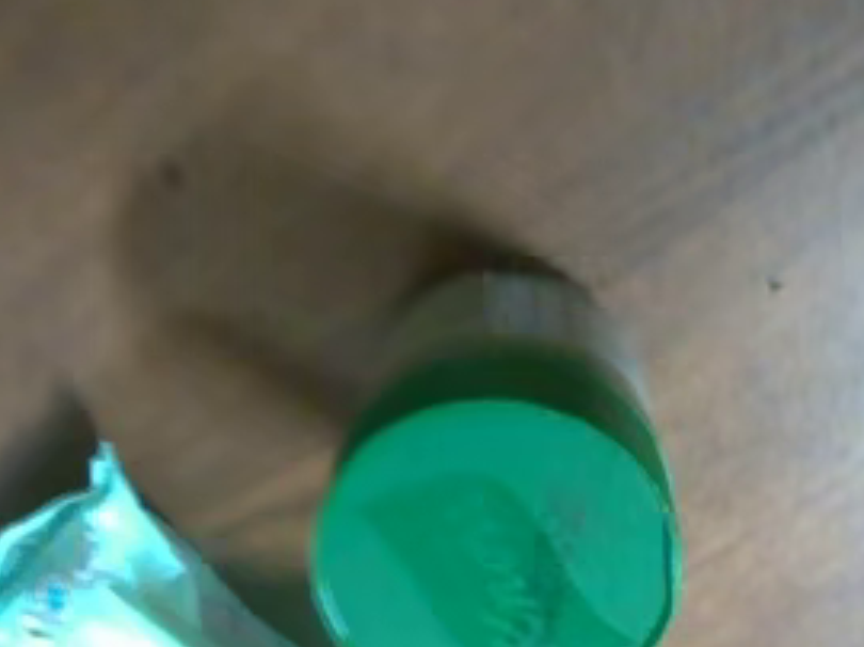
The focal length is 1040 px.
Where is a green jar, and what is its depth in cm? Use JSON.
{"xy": [494, 539], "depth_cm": 18.1}
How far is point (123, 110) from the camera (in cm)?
24.6
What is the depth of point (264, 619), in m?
0.289
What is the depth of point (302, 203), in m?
0.250
